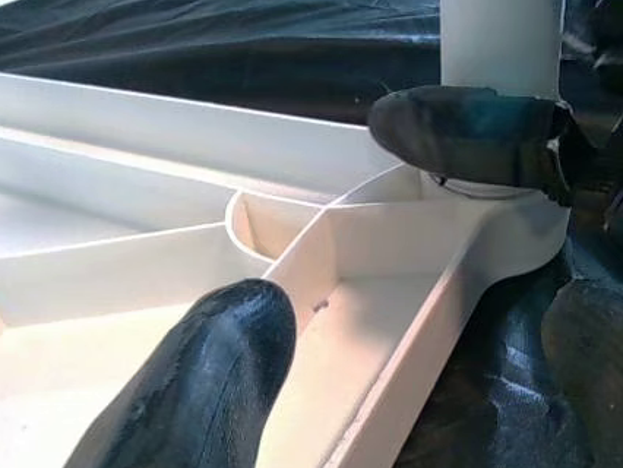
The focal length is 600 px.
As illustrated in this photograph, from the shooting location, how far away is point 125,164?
0.856ft

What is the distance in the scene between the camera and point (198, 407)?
0.066 m

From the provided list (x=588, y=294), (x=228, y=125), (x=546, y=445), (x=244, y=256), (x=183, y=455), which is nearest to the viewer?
(x=183, y=455)

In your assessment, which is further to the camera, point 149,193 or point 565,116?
point 149,193

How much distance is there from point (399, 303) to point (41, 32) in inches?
19.88

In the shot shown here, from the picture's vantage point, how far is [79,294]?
218 mm

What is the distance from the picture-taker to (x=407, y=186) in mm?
200

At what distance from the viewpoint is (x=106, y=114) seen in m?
0.290

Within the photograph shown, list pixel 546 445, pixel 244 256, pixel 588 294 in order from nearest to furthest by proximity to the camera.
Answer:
pixel 588 294
pixel 546 445
pixel 244 256

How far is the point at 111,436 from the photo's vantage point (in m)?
0.063

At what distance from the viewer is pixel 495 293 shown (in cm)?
19.9

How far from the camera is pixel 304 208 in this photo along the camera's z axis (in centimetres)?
20.0

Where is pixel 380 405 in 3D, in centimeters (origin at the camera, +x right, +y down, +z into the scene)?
(1.6, 4.0, 13.7)

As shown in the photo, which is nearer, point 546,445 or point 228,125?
point 546,445

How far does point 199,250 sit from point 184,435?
14.4cm

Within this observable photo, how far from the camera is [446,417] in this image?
0.167 metres

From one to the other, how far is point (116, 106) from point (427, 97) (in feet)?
0.542

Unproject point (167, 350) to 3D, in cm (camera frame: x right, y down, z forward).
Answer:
(-1.7, 1.4, 7.4)

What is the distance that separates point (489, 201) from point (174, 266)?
0.107 metres

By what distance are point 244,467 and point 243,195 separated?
14.2cm

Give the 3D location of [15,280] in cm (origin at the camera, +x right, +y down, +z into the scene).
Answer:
(-10.3, 1.6, 21.7)

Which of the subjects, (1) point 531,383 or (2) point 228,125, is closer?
(1) point 531,383

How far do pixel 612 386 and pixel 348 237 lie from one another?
127 millimetres
